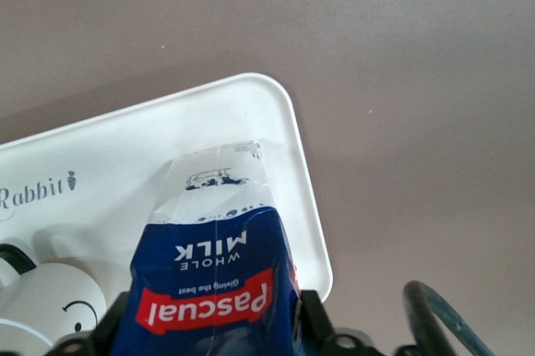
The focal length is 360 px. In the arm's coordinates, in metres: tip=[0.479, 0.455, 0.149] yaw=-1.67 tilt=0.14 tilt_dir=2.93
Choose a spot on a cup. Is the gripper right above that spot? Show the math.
Cup: at (53, 301)
Where the gripper would land: (230, 199)
Gap right in the picture ≈ -0.130 m
Gap up in the picture ≈ -0.058 m
Picture right, in the arm's axes = (cos(yaw), sin(yaw)) = (cos(-1.67), sin(-1.67)) = (-0.099, -0.995)
Picture up, in the arm's axes = (-sin(yaw), cos(yaw)) = (0.995, -0.099)
Move = gap right × picture right + gap up × picture up = -0.130 × (-0.099, -0.995) + (-0.058) × (0.995, -0.099) = (-0.045, 0.135) m
Target = tip + move = (0.479, 0.455) + (-0.045, 0.135) = (0.434, 0.590) m
Distance to move = √((-0.045)² + 0.135²) = 0.142 m
Lined up (within 0.02 m)? 0.142 ≥ 0.02, so no
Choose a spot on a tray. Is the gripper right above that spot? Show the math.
Tray: at (66, 194)
Where the gripper would land: (230, 199)
Gap right in the picture ≈ -0.137 m
Gap up in the picture ≈ 0.007 m
Picture right, in the arm's axes = (cos(yaw), sin(yaw)) = (cos(-1.67), sin(-1.67)) = (-0.099, -0.995)
Picture up, in the arm's axes = (-sin(yaw), cos(yaw)) = (0.995, -0.099)
Move = gap right × picture right + gap up × picture up = -0.137 × (-0.099, -0.995) + 0.007 × (0.995, -0.099) = (0.021, 0.136) m
Target = tip + move = (0.479, 0.455) + (0.021, 0.136) = (0.500, 0.591) m
Distance to move = √(0.021² + 0.136²) = 0.138 m
Lined up (within 0.02 m)? 0.138 ≥ 0.02, so no
